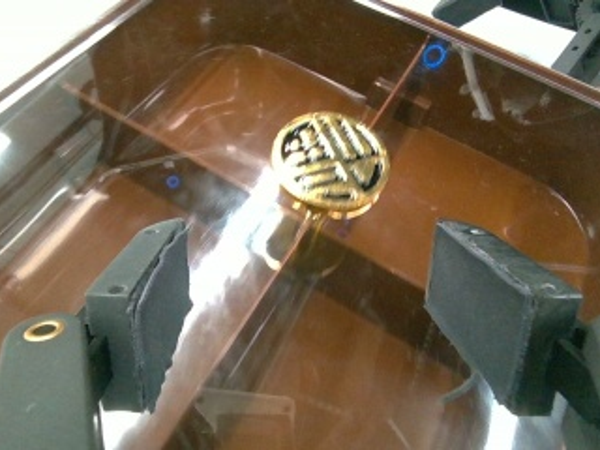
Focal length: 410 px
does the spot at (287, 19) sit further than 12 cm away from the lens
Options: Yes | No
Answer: Yes
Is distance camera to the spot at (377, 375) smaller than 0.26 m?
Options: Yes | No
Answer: Yes
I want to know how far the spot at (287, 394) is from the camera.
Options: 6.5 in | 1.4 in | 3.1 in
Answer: 6.5 in
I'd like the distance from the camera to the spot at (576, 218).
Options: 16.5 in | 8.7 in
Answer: 8.7 in
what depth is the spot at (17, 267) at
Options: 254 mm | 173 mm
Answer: 173 mm
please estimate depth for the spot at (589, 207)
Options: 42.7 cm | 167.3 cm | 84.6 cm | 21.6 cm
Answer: 21.6 cm
